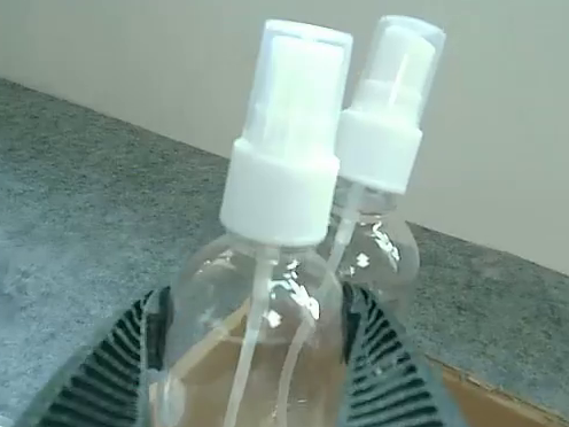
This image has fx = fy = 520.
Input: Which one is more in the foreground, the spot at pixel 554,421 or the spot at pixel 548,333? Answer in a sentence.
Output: Checking the spot at pixel 554,421 against the spot at pixel 548,333, the one with less depth is the spot at pixel 554,421.
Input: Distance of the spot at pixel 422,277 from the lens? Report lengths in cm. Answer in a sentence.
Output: Along the camera's viewing axis, the spot at pixel 422,277 is 28.8cm out.
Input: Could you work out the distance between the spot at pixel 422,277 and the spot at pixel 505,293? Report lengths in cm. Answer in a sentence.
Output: The 3D distance between the spot at pixel 422,277 and the spot at pixel 505,293 comes to 4.4cm.
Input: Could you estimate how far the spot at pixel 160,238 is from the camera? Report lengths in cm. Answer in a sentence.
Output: The photo places the spot at pixel 160,238 at a depth of 28.5cm.
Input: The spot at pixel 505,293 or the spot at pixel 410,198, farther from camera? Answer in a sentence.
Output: Of the spot at pixel 505,293 and the spot at pixel 410,198, the one sitting further away is the spot at pixel 410,198.
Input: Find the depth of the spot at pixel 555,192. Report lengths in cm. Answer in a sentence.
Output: The distance from the camera to the spot at pixel 555,192 is 29.3cm.
